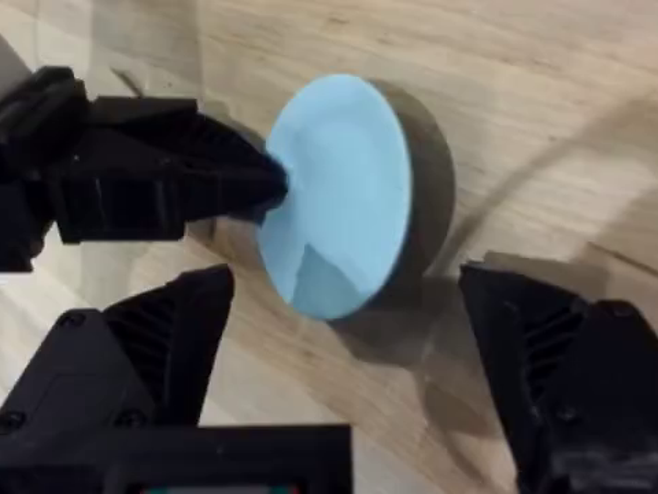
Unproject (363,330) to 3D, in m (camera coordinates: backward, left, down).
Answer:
(-0.262, -0.018, 0.043)

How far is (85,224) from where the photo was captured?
0.734 feet

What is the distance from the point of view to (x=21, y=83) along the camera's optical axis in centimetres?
23.7

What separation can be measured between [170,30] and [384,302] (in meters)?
0.214

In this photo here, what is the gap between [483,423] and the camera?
0.233 meters

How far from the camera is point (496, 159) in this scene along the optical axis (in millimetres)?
218

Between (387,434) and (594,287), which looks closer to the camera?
(594,287)

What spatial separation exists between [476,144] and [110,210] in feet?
0.535

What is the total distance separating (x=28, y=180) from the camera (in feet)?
0.673

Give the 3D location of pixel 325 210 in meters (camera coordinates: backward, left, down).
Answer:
(-0.244, 0.002, -0.018)

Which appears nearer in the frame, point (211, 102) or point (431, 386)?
point (431, 386)

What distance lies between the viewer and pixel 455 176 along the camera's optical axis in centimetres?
22.8

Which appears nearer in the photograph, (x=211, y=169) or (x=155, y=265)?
(x=211, y=169)

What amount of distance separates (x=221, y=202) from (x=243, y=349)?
10.8 centimetres

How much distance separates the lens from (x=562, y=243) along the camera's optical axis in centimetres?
20.7

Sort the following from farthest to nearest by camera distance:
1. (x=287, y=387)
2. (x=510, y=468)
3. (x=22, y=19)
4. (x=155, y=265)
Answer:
(x=22, y=19) > (x=155, y=265) > (x=287, y=387) > (x=510, y=468)

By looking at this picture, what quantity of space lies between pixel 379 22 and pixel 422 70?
34mm

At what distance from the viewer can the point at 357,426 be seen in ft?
0.886

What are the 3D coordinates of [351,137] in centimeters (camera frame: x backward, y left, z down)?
(-23.0, -1.0, -5.0)

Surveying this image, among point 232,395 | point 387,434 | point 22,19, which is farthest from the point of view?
point 22,19

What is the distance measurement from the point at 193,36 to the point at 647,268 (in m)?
0.270

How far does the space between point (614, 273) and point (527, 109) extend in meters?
0.077

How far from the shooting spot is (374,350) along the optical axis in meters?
0.259
